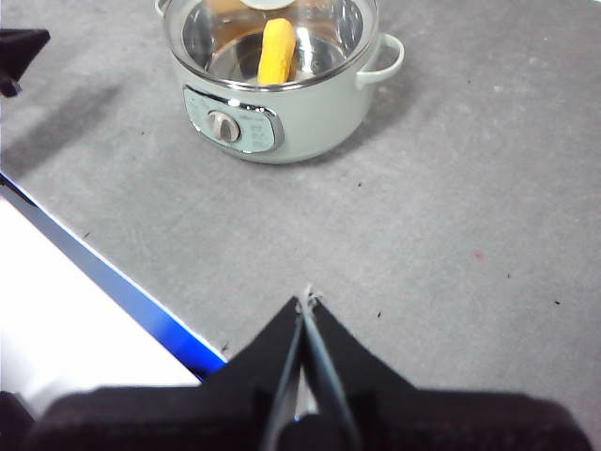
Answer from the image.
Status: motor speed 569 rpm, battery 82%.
What is the depth value of the yellow corn at column 277, row 52 in cm? Tell me briefly.
Close to 52.3 centimetres.
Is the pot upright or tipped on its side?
The pot is upright.
How far is the pot at column 283, row 104 from where the picture was taken in cm? Tell me briefly.
Somewhere near 44.0 centimetres.
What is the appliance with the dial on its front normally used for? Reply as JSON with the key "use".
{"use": "cooking food"}
I need to know if the surface at column 211, row 220 is closer than 20 centimetres to the camera. (yes/no)
No.
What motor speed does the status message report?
The reported motor speed is 569 rpm.
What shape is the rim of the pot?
The rim of the pot is round.
